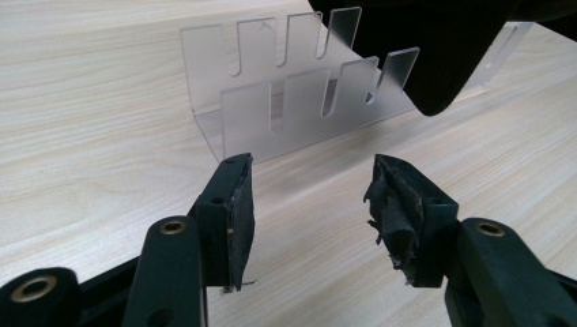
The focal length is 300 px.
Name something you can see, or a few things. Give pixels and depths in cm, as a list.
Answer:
- rack [286, 102]: 18.0 cm

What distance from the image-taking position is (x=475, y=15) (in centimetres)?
16.7

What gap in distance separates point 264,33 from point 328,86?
60 mm

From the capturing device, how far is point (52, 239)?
16.2 cm

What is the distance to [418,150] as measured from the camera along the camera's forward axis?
0.245m

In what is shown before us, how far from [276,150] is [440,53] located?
0.416ft

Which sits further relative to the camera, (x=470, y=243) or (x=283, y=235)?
(x=283, y=235)

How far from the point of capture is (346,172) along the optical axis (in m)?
0.220

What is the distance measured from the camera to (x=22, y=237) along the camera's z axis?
0.526 feet

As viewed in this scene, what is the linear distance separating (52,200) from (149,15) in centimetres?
24.4

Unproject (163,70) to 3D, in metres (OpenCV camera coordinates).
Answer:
(-0.115, -0.086, 0.271)

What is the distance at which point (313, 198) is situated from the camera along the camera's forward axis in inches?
7.94

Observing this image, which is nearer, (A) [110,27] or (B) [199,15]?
(A) [110,27]

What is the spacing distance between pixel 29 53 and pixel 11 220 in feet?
0.584

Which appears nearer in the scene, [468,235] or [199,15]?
[468,235]

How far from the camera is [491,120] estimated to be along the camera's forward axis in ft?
0.938

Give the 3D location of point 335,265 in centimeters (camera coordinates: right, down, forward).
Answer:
(2.7, 5.9, 17.3)

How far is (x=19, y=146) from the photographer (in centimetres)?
19.8
